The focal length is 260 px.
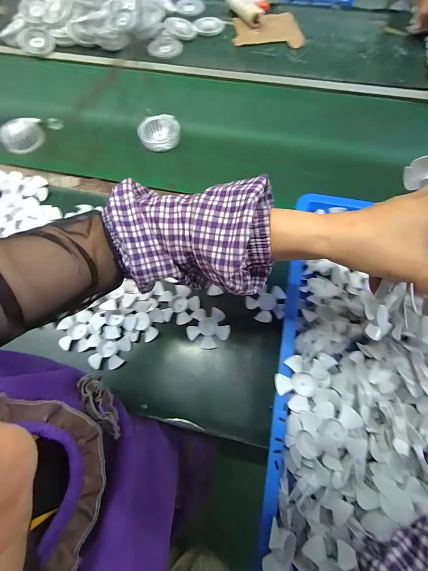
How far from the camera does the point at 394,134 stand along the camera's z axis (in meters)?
0.637

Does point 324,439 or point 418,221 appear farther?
point 324,439

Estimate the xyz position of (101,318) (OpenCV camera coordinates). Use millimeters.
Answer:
(-199, 59, 465)

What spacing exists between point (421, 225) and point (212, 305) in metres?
0.330

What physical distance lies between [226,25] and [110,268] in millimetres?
1017

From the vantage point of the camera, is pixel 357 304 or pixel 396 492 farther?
pixel 357 304

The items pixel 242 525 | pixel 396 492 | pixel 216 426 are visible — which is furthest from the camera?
pixel 242 525

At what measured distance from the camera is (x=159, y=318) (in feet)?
1.521

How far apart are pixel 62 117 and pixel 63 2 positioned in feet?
1.538

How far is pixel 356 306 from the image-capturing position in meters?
0.438

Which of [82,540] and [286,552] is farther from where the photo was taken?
[286,552]

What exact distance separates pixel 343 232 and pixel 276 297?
276 millimetres

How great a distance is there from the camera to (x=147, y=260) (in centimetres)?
25.1

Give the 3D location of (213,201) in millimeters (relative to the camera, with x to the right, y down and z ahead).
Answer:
(-1, -76, 237)

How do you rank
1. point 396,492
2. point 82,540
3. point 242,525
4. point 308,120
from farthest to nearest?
1. point 242,525
2. point 308,120
3. point 396,492
4. point 82,540

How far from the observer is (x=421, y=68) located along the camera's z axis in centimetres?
73.3

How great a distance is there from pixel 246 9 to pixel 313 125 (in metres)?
0.519

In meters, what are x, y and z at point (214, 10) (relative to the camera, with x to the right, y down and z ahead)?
(0.003, -0.956, 0.913)

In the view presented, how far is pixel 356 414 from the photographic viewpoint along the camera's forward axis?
30.9 centimetres

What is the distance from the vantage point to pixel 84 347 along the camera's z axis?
1.473ft

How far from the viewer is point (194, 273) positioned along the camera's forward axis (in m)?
0.316

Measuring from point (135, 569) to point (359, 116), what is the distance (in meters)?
0.918

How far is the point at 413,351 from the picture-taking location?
348 mm
